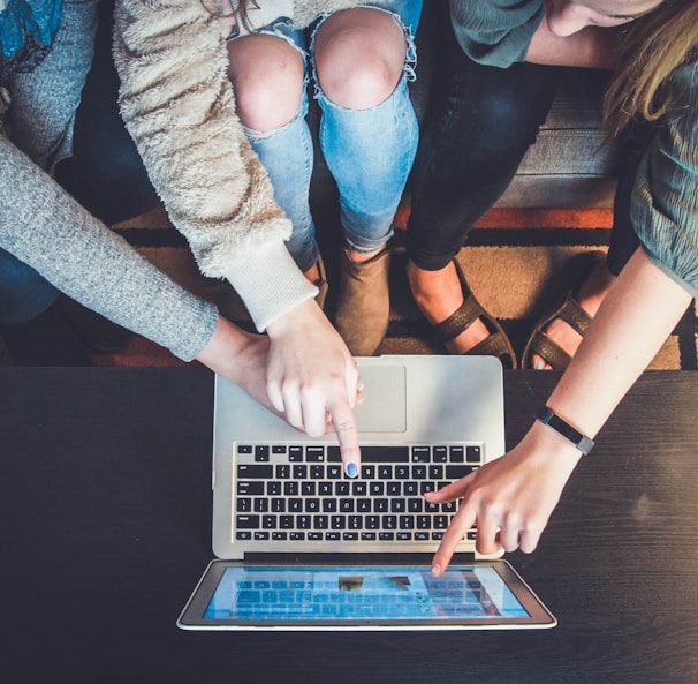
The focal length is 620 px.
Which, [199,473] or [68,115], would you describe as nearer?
[199,473]

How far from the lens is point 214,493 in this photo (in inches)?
28.0

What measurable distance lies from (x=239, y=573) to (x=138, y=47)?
597mm

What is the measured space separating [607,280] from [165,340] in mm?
879

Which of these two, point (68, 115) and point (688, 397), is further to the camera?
point (68, 115)

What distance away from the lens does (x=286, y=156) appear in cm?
84

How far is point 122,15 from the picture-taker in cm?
72

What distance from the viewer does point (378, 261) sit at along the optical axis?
3.61 feet

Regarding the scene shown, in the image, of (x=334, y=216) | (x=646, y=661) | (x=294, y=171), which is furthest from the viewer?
(x=334, y=216)

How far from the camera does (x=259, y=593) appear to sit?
0.66 metres

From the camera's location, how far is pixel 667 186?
2.24 feet

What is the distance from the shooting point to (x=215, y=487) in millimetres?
713

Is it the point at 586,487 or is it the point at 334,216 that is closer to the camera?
the point at 586,487

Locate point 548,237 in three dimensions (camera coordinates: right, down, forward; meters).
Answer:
(0.42, -0.22, 1.32)

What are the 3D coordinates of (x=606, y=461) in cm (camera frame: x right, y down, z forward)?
(30, 14, 73)

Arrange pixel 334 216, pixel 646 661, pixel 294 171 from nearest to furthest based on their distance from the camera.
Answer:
pixel 646 661, pixel 294 171, pixel 334 216

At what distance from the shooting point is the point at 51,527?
2.36 ft

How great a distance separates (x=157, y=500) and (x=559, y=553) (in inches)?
18.4

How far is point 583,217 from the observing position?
1.33 metres

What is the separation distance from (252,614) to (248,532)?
10 cm

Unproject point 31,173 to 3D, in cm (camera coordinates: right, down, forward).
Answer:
(-35, -18, 68)

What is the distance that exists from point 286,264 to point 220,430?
21 centimetres

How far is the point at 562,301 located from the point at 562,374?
555mm
